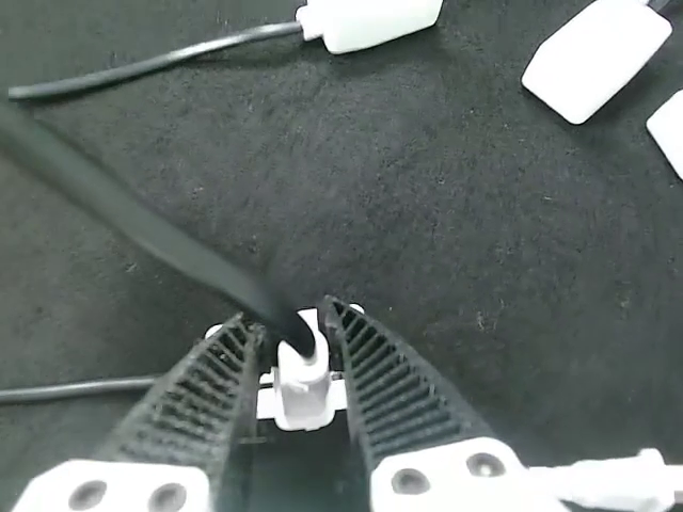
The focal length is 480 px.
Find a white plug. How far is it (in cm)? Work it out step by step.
Pixel: (349, 26)
Endpoints: (302, 27), (427, 27)
Size in the image = 427 − 302 = 125 px
True size ≈ 5.0 cm
Distance = focal length × true size ÷ size in the image = 480 × 5.0 ÷ 125 = 19.2 cm
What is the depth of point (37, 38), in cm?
20.0
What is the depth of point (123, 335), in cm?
16.2
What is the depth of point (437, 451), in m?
0.078
